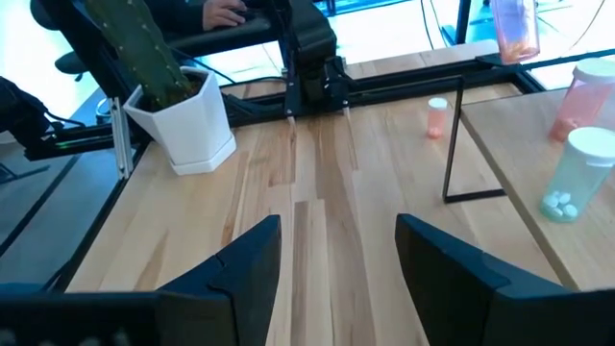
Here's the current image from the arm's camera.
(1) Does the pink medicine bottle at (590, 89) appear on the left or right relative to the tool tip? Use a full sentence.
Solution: Compared with the jaws, the pink medicine bottle at (590, 89) is off to the right.
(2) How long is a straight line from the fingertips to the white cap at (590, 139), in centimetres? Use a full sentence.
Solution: The separation between the fingertips and the white cap at (590, 139) measures 16.4 centimetres.
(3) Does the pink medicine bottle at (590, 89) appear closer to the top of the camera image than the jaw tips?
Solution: Yes.
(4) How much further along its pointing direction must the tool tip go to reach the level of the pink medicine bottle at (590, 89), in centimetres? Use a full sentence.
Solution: Ignoring sideways offset, the pink medicine bottle at (590, 89) is ahead of the fingertips along the approach axis by 13.5 centimetres.
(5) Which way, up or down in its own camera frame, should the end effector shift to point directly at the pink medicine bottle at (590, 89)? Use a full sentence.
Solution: Going by the hand-eye camera, the hand must shift toward the pink medicine bottle at (590, 89) up.
